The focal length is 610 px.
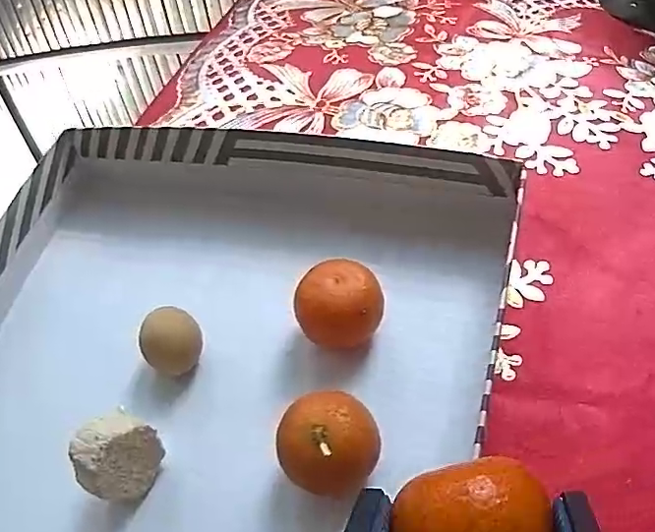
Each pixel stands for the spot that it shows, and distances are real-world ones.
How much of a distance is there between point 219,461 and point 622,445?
14.1 cm

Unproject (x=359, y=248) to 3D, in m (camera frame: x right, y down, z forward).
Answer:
(0.013, -0.007, 0.250)

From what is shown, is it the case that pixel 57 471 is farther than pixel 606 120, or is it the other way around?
pixel 606 120

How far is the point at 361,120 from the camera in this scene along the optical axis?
1.001 ft

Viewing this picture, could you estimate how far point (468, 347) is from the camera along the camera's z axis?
0.214 m

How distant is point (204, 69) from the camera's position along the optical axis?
36.3cm

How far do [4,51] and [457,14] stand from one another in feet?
2.920

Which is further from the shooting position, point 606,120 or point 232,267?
point 606,120

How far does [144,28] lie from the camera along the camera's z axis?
0.836m

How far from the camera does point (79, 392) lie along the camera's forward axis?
23.0cm

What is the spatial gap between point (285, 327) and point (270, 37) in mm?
220

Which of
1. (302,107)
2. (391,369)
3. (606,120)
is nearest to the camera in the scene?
(391,369)

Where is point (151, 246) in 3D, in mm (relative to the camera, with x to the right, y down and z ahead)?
(-81, -11, 271)

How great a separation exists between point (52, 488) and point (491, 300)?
18.5 cm

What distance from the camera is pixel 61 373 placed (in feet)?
0.778

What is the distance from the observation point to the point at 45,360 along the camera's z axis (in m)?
0.243

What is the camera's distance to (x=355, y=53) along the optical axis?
346 mm
